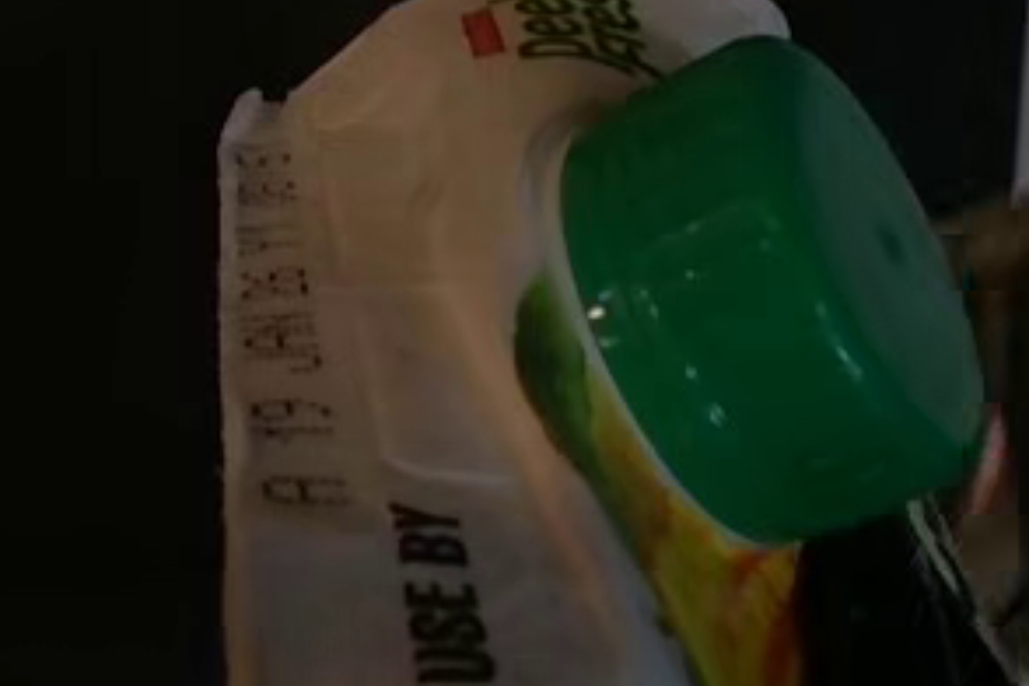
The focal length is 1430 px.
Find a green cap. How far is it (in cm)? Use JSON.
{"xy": [778, 320], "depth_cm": 6.5}
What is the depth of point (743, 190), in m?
0.066
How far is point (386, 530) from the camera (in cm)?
6.6
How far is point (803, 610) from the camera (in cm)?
7.0
